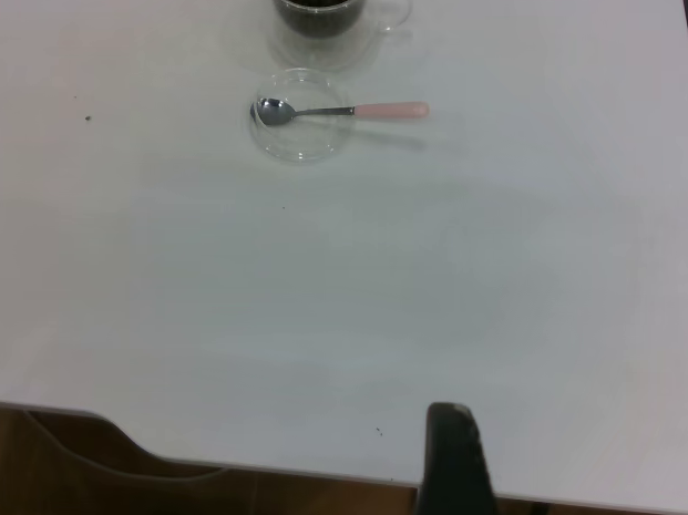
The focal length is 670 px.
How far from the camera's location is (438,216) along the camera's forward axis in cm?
53.1

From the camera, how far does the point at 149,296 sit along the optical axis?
49.7 centimetres

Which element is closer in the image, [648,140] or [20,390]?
[20,390]

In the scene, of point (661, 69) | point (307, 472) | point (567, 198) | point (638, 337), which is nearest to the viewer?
point (307, 472)

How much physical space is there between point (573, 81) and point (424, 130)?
14.0cm

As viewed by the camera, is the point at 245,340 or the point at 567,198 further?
the point at 567,198

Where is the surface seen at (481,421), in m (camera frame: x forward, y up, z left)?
(0.463, -0.112, -0.094)

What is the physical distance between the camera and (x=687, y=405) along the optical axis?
0.470 metres

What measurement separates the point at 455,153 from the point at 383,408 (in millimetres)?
221

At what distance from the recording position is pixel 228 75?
586 mm

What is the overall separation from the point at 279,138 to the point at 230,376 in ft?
0.664

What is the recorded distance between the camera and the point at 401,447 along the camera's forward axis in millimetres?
454

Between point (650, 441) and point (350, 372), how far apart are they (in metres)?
0.207

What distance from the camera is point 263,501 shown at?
3.607 feet

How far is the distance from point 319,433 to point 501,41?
0.381 meters

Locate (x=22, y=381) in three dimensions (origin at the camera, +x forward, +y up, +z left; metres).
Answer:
(0.469, -0.086, 0.223)

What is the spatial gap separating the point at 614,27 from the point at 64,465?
3.363ft

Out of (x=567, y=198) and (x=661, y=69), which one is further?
(x=661, y=69)

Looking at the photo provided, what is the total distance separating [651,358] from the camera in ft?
1.588

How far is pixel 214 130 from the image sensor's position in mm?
562

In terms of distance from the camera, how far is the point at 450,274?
0.510 m

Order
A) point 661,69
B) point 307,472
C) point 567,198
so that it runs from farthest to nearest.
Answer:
1. point 661,69
2. point 567,198
3. point 307,472

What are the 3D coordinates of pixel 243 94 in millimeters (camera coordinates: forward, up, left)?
(578, 139, 86)
